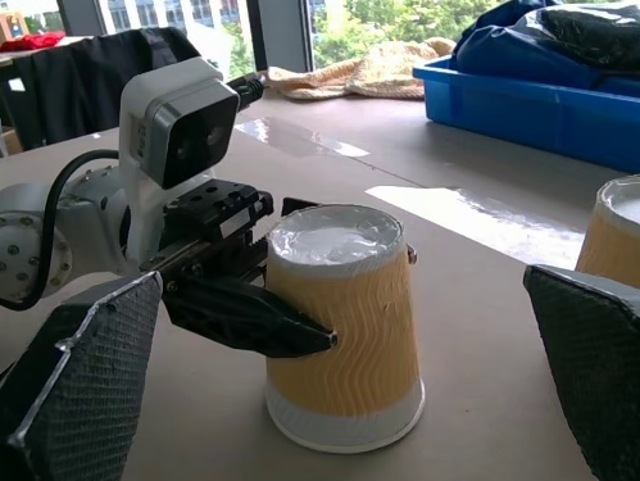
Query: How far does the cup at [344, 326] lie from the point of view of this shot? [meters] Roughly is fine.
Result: The camera sees the cup at [344, 326] at a depth of 0.19 m.
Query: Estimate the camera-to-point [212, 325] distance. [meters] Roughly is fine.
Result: Seen from the camera, point [212, 325] lies at a depth of 0.20 m.
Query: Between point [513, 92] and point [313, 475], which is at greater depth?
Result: Checking point [513, 92] against point [313, 475], the farther from the camera turns out to be point [513, 92].
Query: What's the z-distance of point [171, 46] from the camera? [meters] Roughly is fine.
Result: In camera coordinates, point [171, 46] has a depth of 1.15 m.
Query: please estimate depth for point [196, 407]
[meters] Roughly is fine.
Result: Seen from the camera, point [196, 407] lies at a depth of 0.24 m.
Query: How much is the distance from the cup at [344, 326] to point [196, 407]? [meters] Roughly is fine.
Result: A straight line from the cup at [344, 326] to point [196, 407] would be 0.10 m long.
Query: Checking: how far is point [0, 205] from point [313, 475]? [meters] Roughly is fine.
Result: As the crow flies, point [0, 205] to point [313, 475] is 0.21 m.
